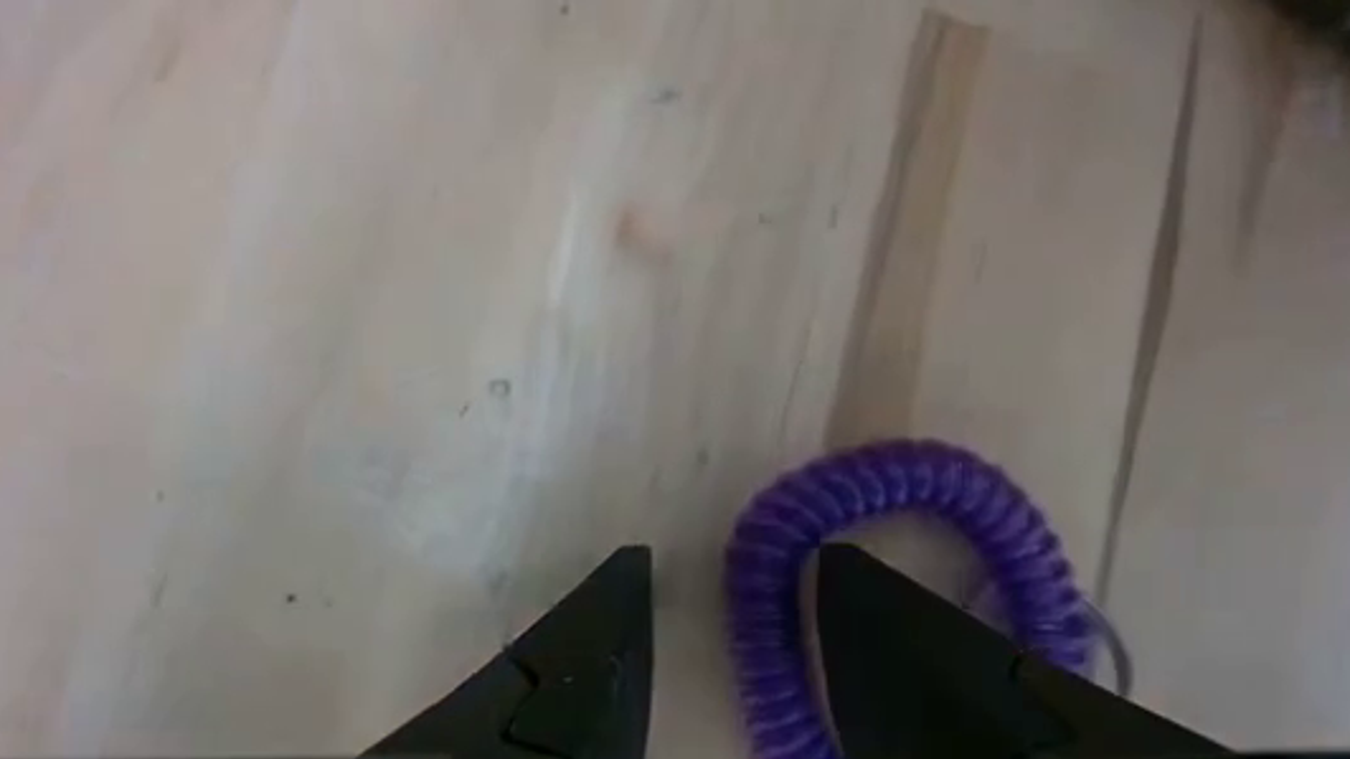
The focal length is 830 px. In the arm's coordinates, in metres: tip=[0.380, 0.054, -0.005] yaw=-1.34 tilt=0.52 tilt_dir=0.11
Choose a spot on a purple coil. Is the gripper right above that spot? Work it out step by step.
Purple coil: pixel (889, 478)
Spot straight below the gripper: (754, 588)
Offset right in the picture ≈ 0.017 m
Offset up in the picture ≈ 0.015 m
Picture right, in the arm's axes = (cos(yaw), sin(yaw)) = (cos(-1.34), sin(-1.34)) = (0.229, -0.973)
Picture up, in the arm's axes = (-sin(yaw), cos(yaw)) = (0.973, 0.229)
Move = offset right × picture right + offset up × picture up = 0.017 × (0.229, -0.973) + 0.015 × (0.973, 0.229) = (0.018, -0.013) m
Target = tip + move = (0.380, 0.054) + (0.018, -0.013) = (0.398, 0.041) m
Length of the move = √(0.018² + (-0.013)²) = 0.022 m
Lined up (within 0.02 m)? 0.022 ≥ 0.02, so no
